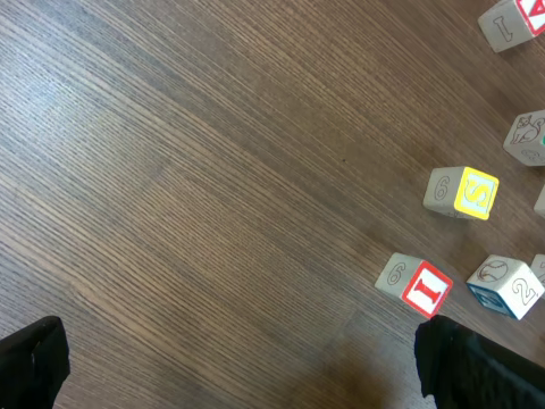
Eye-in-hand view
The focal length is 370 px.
### What direction, left or right, puts the gripper in line with the cube at (505, 288)?
Right

### tcp to the cube at (505, 288) along the approach axis, how far
131 millimetres

